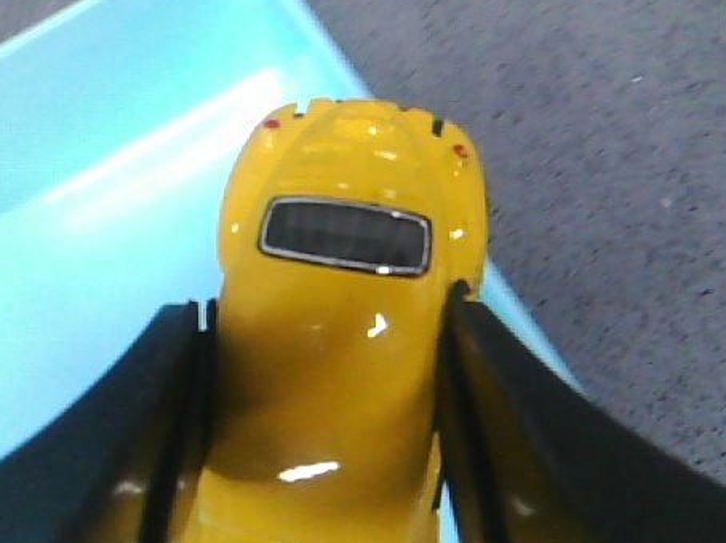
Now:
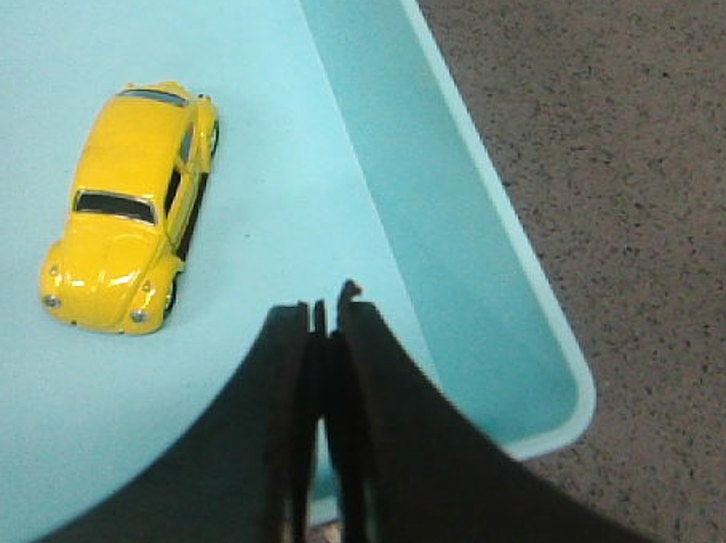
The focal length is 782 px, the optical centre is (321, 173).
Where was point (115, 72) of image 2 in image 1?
hidden
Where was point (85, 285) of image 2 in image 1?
out of view
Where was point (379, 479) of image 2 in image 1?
on the gripper
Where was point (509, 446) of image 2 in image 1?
out of view
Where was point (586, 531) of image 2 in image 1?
on the gripper
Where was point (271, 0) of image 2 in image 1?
hidden
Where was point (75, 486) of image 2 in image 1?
out of view
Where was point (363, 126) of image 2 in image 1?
hidden
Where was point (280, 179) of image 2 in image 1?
hidden
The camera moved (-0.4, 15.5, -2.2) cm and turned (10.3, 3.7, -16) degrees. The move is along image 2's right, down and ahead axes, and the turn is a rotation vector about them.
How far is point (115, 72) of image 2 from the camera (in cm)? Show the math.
Same point in image 1: hidden, so can't triangulate
Depth by eye ≈ 34.4 cm
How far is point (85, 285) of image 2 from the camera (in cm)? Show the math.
Same point in image 1: out of view, so can't triangulate
Depth by eye ≈ 26.9 cm
